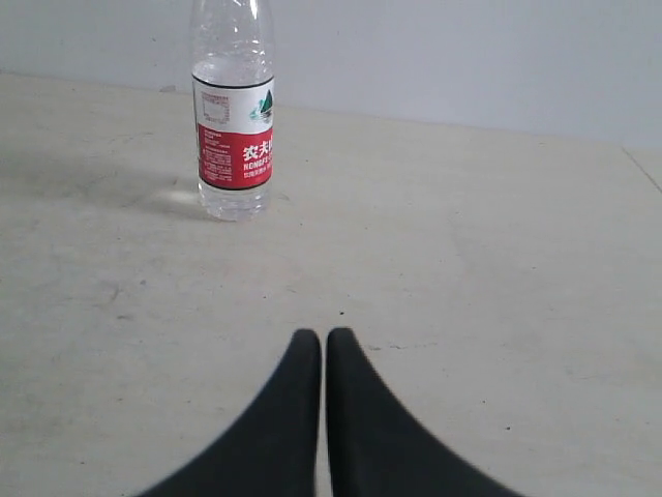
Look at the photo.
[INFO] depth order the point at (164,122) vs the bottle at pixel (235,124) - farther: point at (164,122)
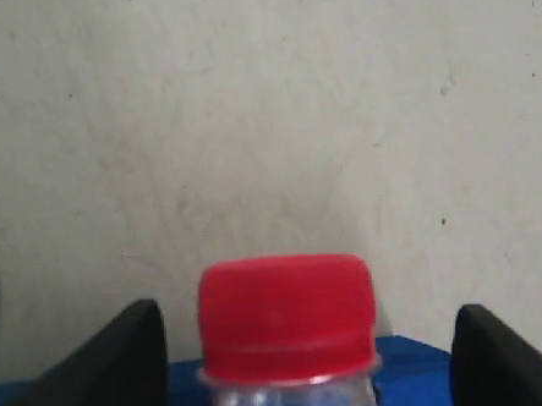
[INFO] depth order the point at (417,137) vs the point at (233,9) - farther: point at (417,137)
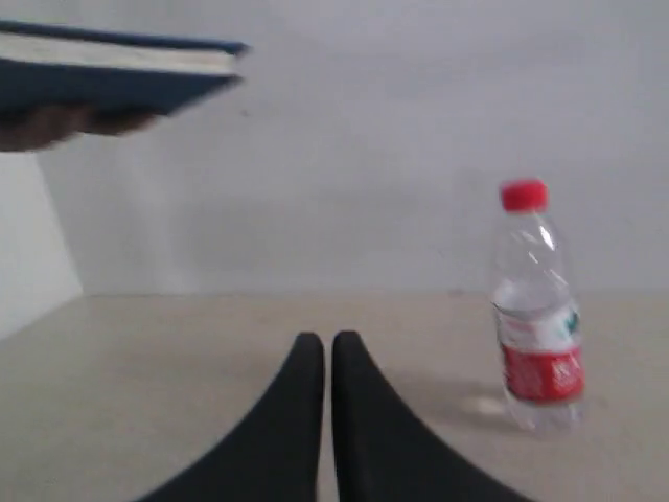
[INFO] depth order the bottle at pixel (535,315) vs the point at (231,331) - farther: point at (231,331)
